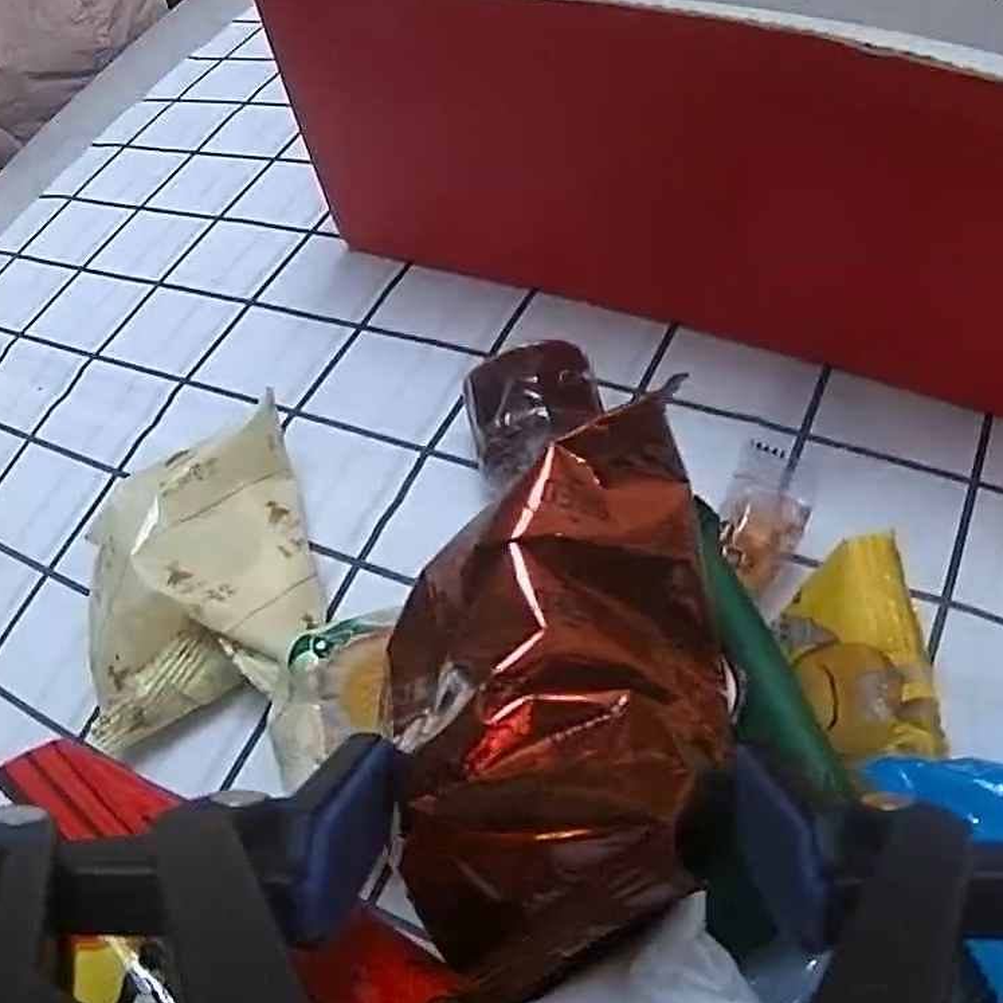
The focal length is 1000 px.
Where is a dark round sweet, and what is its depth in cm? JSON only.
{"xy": [531, 399], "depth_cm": 24.7}
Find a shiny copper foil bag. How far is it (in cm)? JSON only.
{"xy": [575, 685], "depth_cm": 13.4}
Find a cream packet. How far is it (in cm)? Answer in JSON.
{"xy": [199, 578], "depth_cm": 22.5}
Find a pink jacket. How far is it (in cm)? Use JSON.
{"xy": [11, 14], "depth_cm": 79.9}
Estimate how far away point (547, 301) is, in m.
0.304
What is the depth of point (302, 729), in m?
0.198
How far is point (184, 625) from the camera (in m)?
0.226
